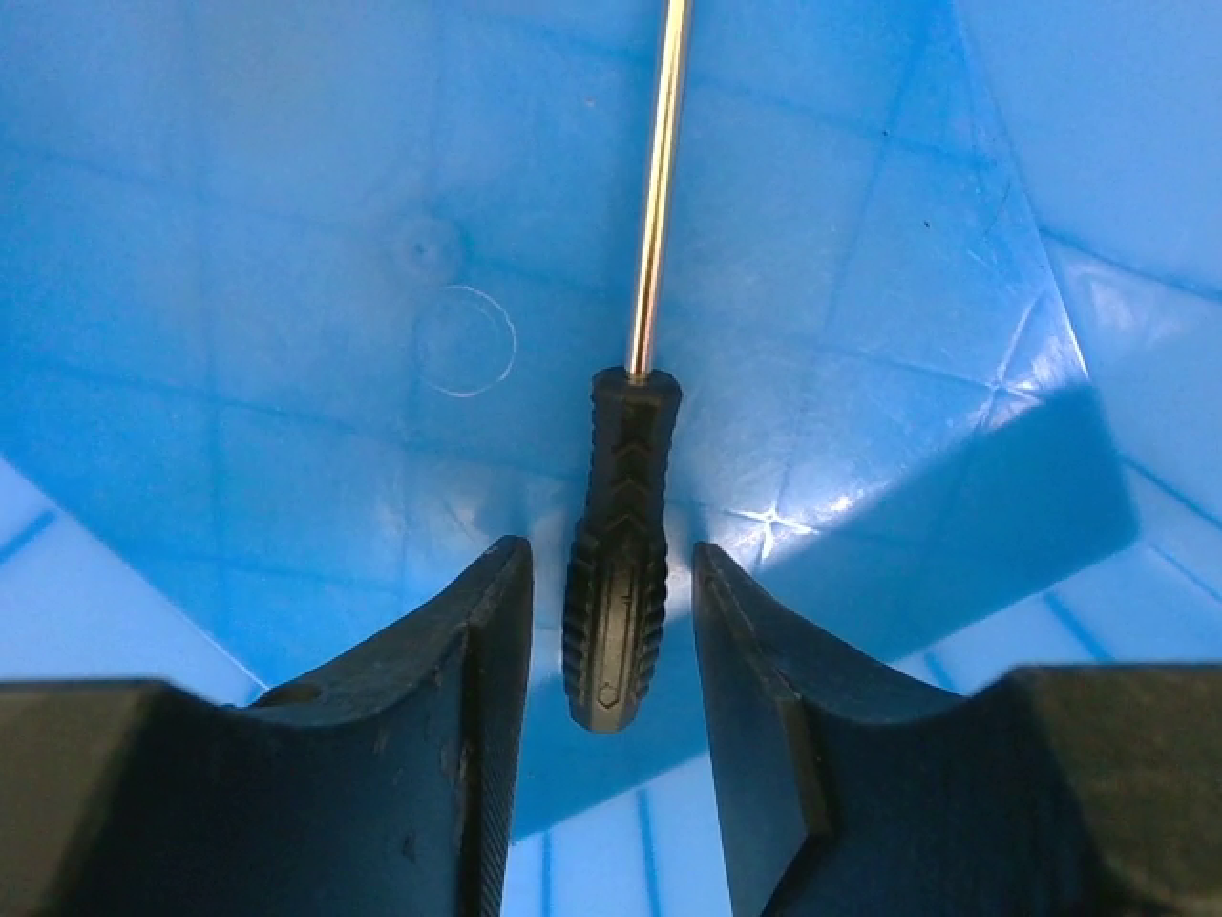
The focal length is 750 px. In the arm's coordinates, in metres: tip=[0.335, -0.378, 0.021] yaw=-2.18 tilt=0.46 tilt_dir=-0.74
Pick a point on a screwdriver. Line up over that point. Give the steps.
Screwdriver: pixel (617, 562)
Spot straight below the gripper: (609, 554)
Error right in the picture ≈ 0.000 m
Error up in the picture ≈ 0.006 m
Picture right, in the arm's axes = (cos(yaw), sin(yaw)) = (cos(-2.18), sin(-2.18)) = (-0.572, -0.820)
Picture up, in the arm's axes = (-sin(yaw), cos(yaw)) = (0.820, -0.572)
Move = error right × picture right + error up × picture up = 0.000 × (-0.572, -0.820) + 0.006 × (0.820, -0.572) = (0.005, -0.003) m
New position = tip + move = (0.335, -0.378) + (0.005, -0.003) = (0.340, -0.381) m
Distance to move = √(0.005² + (-0.003)²) = 0.006 m
Already lined up (within 0.02 m)? 0.006 < 0.02, so yes
